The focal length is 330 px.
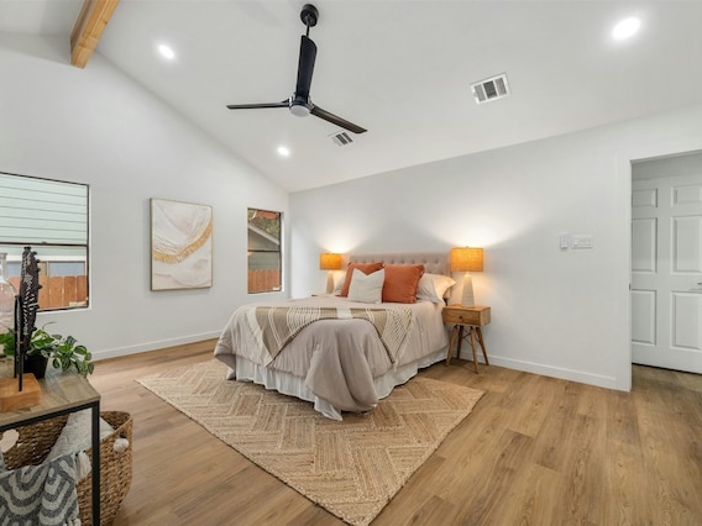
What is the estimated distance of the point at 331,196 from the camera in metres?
5.37

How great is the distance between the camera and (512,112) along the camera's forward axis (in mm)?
3200

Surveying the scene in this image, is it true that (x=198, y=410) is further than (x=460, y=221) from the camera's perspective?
No

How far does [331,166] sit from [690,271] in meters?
4.30

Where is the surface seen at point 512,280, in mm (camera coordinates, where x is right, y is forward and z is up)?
(1766, 3645, -196)

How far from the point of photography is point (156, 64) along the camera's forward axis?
3.73 metres

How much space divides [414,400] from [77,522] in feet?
7.31

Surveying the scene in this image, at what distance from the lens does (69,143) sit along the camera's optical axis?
357 centimetres

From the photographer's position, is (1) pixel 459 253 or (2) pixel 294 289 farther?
(2) pixel 294 289

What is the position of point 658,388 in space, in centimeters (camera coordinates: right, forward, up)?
(280, 307, -115)

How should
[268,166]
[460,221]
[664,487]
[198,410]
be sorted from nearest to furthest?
[664,487] < [198,410] < [460,221] < [268,166]

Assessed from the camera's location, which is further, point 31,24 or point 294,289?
point 294,289

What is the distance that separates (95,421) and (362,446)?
1472 millimetres

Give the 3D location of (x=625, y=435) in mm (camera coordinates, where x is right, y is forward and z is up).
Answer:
(1841, 2244, -1156)

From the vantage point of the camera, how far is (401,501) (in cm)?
161

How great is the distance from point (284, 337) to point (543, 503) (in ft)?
6.23

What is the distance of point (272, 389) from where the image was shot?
9.55 ft

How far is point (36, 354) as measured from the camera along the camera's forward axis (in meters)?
1.25

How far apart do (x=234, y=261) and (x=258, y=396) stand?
2.84 metres

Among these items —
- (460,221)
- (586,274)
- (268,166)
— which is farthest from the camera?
(268,166)

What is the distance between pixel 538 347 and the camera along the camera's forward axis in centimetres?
347

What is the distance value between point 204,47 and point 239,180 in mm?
2075

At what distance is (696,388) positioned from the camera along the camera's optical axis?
3.05 metres
